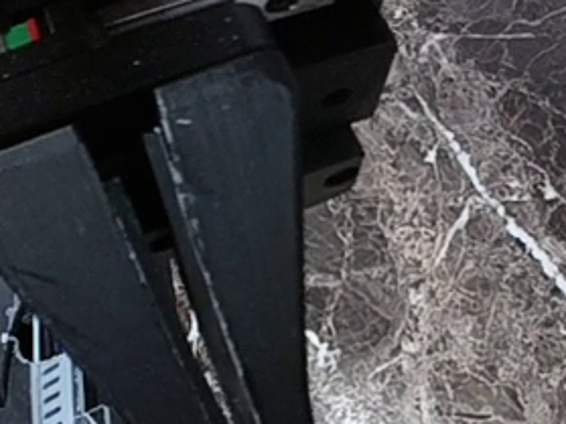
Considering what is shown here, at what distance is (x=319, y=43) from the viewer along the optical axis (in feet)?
0.387

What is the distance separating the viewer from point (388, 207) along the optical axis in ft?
1.189

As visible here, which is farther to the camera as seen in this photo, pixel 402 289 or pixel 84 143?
pixel 402 289

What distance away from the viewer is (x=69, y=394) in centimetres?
41.9

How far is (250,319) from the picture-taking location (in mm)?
89

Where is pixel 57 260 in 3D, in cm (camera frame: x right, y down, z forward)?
(-2.9, 0.6, 8.5)

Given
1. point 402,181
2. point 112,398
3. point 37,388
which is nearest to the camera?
point 112,398

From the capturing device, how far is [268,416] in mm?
89

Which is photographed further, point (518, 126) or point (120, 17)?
point (518, 126)

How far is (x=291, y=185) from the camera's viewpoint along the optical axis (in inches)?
3.66

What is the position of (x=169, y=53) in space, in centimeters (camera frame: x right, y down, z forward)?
(-1.6, -2.2, 9.4)

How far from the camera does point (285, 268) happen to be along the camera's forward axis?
0.091 metres

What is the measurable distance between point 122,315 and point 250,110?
0.032m

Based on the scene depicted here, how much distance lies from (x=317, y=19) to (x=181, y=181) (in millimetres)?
45

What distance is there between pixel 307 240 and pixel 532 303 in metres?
0.134

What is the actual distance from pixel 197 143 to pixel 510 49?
1.066 feet

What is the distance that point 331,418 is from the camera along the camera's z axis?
1.042ft

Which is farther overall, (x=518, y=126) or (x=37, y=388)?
(x=37, y=388)

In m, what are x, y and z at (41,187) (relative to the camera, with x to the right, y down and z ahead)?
(-0.031, -0.003, 0.085)

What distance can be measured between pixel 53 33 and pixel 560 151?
285mm

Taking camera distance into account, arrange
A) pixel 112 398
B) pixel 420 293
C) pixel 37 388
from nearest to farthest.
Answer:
pixel 112 398, pixel 420 293, pixel 37 388

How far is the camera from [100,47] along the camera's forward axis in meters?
0.094

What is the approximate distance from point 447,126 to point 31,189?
0.311 meters
